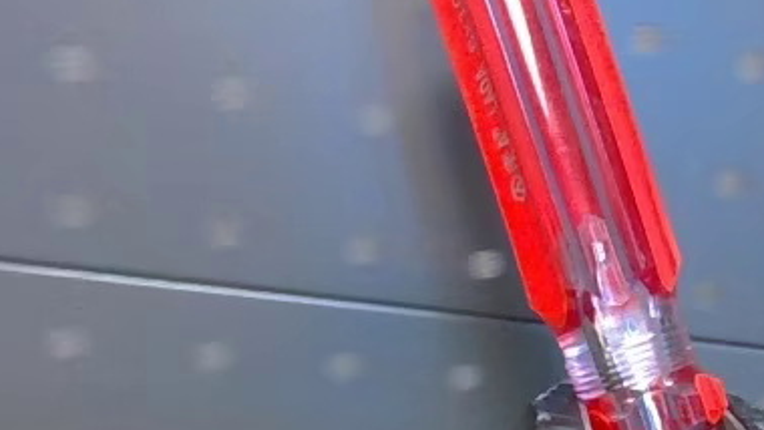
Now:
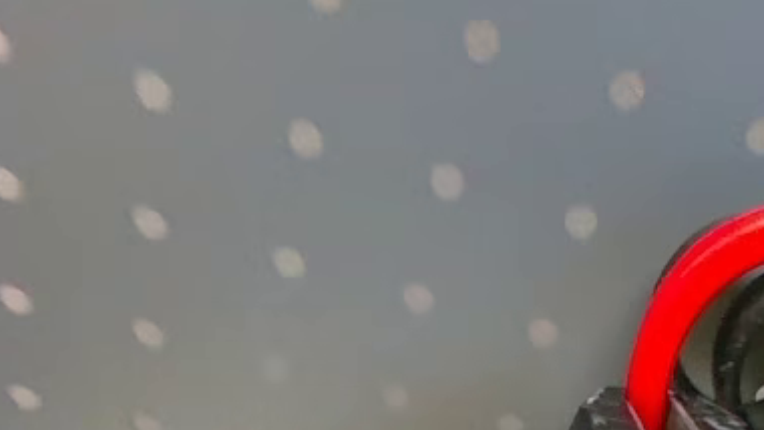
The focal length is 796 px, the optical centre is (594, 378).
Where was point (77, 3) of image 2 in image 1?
out of view
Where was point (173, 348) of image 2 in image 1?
out of view
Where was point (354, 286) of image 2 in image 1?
out of view
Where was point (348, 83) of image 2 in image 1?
out of view
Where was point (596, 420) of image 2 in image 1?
on the gripper
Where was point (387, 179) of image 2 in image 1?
out of view
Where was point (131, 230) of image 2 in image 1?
out of view
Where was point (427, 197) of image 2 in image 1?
out of view
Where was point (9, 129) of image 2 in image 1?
out of view
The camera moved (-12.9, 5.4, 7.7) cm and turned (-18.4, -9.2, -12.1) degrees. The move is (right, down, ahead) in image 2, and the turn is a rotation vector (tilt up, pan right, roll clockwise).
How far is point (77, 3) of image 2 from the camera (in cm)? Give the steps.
Match in image 1: out of view, so can't triangulate
Depth ≈ 12.1 cm
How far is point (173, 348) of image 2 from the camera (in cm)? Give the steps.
Match in image 1: out of view, so can't triangulate
Depth ≈ 15.7 cm
